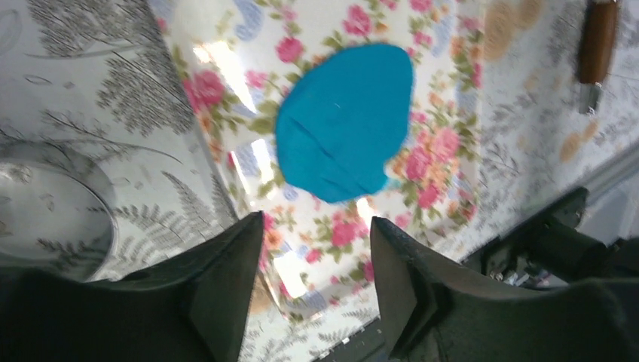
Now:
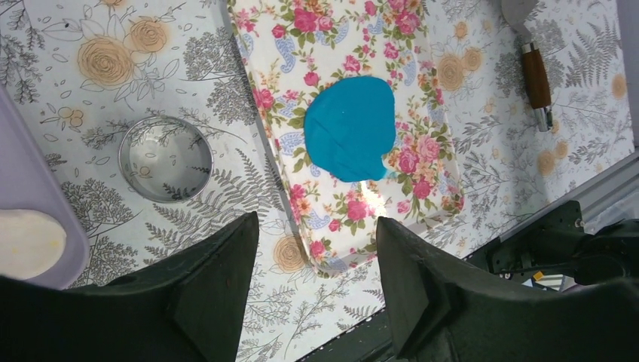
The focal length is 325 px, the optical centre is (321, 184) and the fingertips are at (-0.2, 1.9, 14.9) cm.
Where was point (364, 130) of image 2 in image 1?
[365, 129]
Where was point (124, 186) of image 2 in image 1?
out of view
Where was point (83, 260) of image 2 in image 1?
out of view
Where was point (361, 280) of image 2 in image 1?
[342, 306]
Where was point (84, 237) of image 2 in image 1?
out of view
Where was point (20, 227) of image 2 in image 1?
out of view
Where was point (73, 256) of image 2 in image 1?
out of view
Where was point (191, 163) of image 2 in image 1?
[85, 204]
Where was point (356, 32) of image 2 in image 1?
out of view
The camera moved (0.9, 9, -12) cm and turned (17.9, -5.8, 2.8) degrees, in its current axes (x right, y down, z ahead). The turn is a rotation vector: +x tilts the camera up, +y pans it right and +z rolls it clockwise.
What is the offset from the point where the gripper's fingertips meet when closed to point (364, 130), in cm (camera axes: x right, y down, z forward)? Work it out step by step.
In image 1: (365, 129)
Lens distortion: small
Without the rotation = (365, 129) rotated by (-17.9, 5.8, -2.8) degrees = (399, 228)
Parallax in y = 228 - 130 = 98 px
Pixels from centre = 228 - 184 = 44 px
Depth = (focal length * move down - pixels from centre * move ahead) / parallax = (325 * 9 - 44 * (-12)) / 98 = (2925 - (-528)) / 98 = 3453 / 98 = 35.2 cm
Right of the camera = (x - centre x) * depth / focal length = (364 - 321) * 35.2 / 325 = 4.7 cm
Down from the camera = (y - centre y) * depth / focal length = (130 - 184) * 35.2 / 325 = -5.8 cm
Offset = (right, down, depth) - fingertips = (4.7, -5.8, 35.2) - (-0.2, 1.9, 14.9) = (4.9, -7.7, 20.3) cm
Would closing now pinch that exact spot? no
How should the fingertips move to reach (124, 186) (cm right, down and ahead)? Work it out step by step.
In image 1: out of view, so can't triangulate
Depth by eye ~ 27.6 cm
Right of the camera ~ -16.9 cm
Down from the camera ~ 0.2 cm
Offset = (right, down, depth) - fingertips = (-16.9, 0.2, 27.6) - (-0.2, 1.9, 14.9) = (-16.7, -1.7, 12.7) cm
Would closing now pinch that exact spot? no
